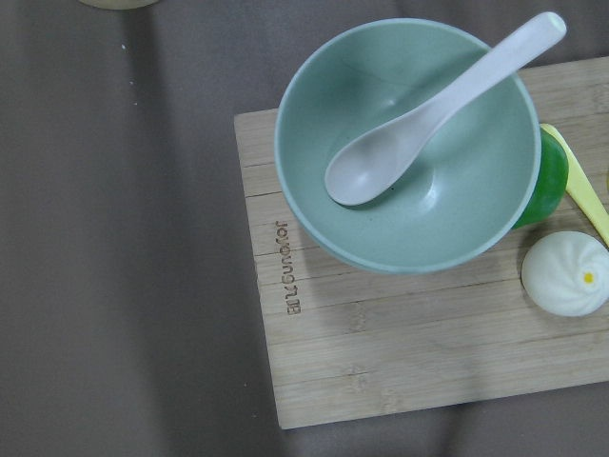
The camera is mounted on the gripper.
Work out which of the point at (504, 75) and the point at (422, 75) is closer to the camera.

point at (504, 75)

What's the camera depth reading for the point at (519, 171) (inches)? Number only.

9.1

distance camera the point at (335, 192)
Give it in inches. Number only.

10.7

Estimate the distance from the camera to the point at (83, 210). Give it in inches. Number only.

13.6

